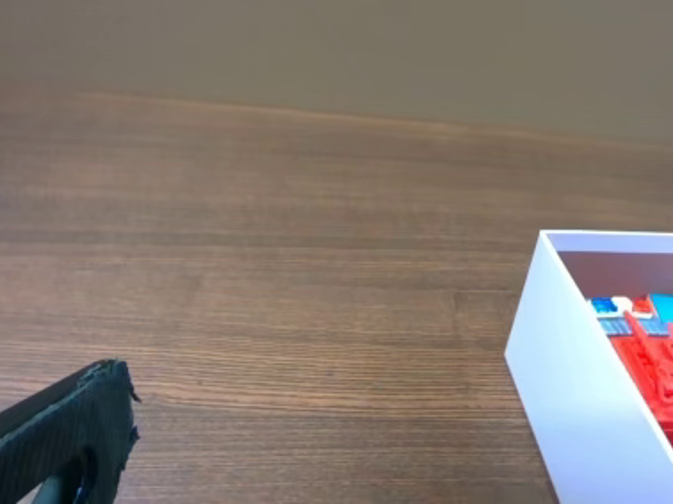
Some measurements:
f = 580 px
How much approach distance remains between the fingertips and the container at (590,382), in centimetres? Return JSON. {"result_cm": 11.1}
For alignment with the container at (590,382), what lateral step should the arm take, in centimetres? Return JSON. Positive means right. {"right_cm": 7.6}
